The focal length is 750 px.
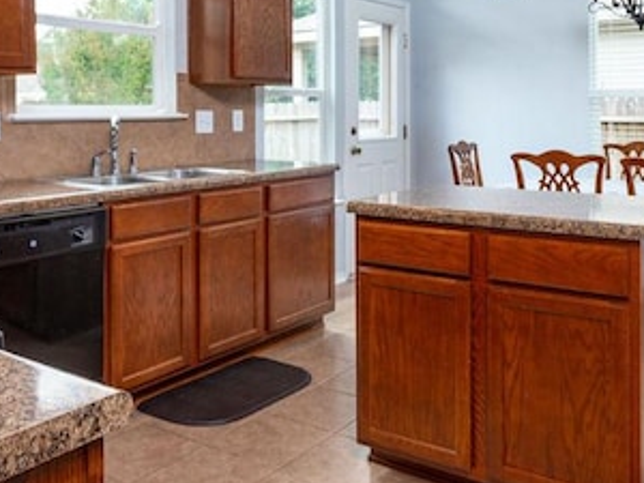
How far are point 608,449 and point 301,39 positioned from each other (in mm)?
3500

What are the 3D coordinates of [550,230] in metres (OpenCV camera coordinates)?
(0.64, -0.03, 2.05)

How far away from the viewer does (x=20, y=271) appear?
2660 mm

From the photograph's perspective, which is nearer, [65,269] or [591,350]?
[591,350]

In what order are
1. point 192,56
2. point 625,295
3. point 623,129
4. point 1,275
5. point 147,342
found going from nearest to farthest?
point 625,295 < point 1,275 < point 147,342 < point 192,56 < point 623,129

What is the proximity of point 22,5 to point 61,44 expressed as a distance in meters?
0.62

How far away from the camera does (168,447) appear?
9.16 feet

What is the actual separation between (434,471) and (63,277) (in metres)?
1.48

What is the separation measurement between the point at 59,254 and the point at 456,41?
12.6ft

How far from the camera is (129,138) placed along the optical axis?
3.73 metres

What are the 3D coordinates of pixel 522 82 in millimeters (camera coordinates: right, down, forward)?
(1491, -1179, 5370)

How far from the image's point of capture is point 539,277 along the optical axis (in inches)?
82.6

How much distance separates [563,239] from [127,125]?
2409 millimetres

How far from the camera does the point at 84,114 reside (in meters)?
3.55

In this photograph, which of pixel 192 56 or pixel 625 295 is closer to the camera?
pixel 625 295

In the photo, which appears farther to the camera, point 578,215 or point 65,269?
point 65,269

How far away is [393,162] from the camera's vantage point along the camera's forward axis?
5706 millimetres

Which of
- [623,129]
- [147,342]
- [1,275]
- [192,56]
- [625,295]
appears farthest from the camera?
[623,129]

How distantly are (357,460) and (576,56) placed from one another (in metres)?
3.60

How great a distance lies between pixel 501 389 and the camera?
2.22m

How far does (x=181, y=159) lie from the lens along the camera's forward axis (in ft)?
13.1

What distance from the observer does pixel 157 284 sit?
316 cm

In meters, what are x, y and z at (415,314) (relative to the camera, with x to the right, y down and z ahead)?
(0.30, 0.22, 2.37)
